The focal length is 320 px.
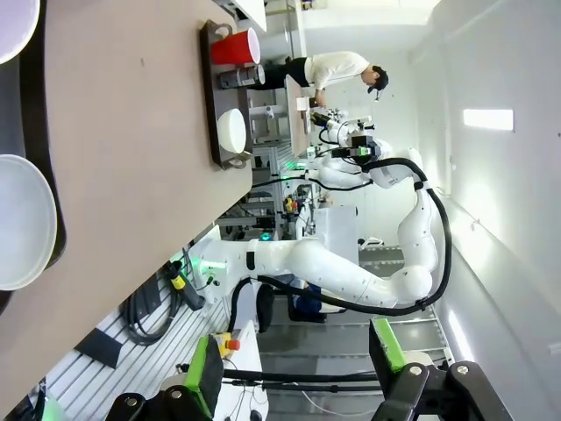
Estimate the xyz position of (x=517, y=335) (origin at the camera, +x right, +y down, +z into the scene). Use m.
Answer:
(2.228, 1.078, 2.151)

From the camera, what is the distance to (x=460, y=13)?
106.10 inches

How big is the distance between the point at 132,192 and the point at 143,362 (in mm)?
439

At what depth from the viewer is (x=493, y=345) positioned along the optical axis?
8.337ft

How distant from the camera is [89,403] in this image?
0.475m

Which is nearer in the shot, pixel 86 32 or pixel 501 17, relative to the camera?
pixel 86 32

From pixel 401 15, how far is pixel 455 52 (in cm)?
84.6

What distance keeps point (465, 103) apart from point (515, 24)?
1.285 m

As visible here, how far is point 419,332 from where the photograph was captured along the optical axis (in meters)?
3.791

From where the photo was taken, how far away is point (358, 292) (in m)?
0.908

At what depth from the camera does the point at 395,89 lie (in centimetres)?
429.8

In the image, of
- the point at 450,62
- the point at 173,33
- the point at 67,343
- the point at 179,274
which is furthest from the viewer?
the point at 450,62

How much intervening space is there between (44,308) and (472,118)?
12.648ft

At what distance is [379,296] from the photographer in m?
0.904

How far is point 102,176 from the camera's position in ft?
1.324

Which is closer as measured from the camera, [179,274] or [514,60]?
[179,274]

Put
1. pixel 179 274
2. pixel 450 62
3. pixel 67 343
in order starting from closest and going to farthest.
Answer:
1. pixel 67 343
2. pixel 179 274
3. pixel 450 62

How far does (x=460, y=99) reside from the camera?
10.436 ft

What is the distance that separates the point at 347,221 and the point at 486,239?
1.630m

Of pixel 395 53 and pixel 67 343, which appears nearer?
pixel 67 343

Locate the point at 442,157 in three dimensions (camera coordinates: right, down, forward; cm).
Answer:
(228.0, -81.0, 384.8)

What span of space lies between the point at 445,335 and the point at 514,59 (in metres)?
3.398

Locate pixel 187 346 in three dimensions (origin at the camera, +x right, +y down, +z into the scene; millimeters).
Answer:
(-256, 380, 866)
